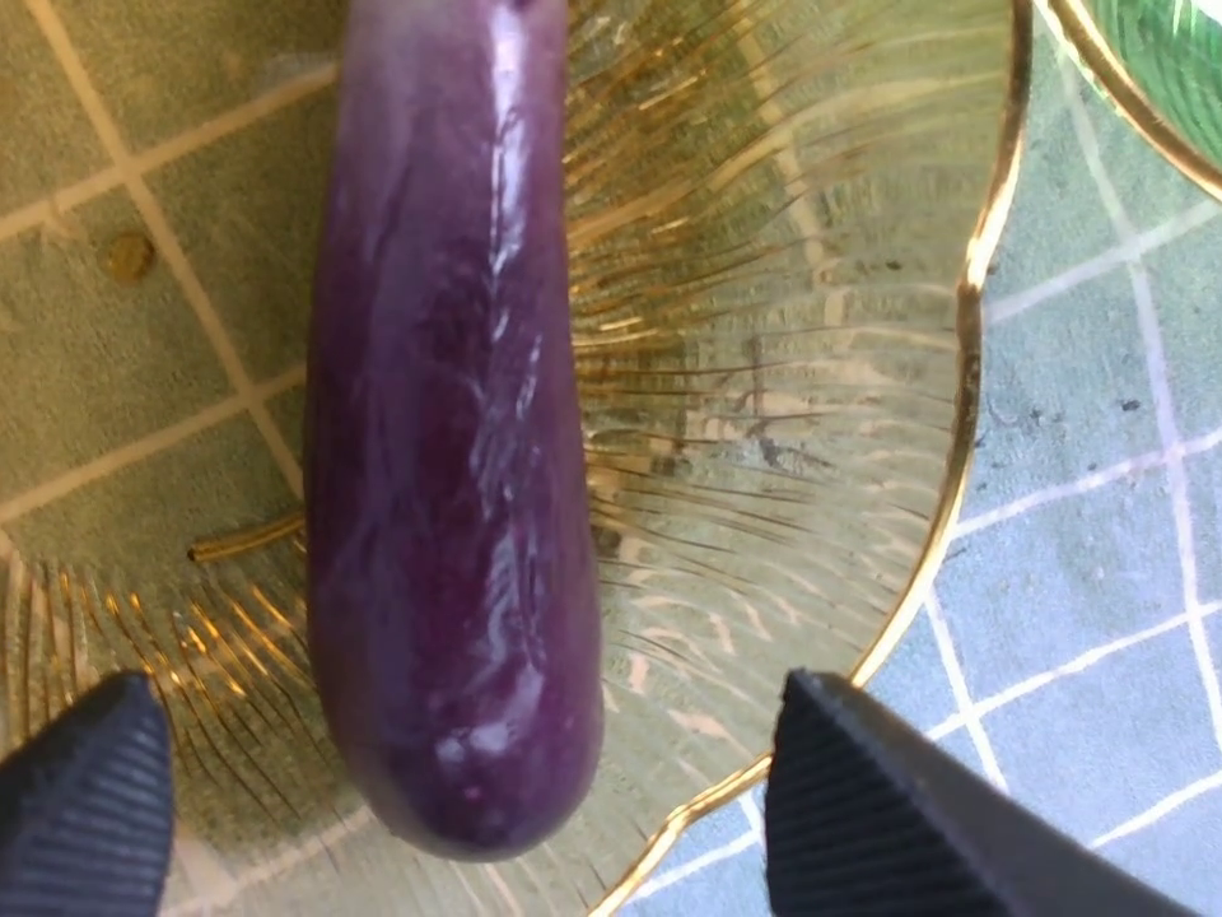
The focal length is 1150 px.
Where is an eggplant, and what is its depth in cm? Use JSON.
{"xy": [448, 530], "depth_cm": 14.7}
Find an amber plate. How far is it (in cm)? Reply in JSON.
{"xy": [798, 125], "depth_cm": 17.2}
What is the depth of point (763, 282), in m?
0.183
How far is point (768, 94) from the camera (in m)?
0.172
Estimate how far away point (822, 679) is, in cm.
11.3
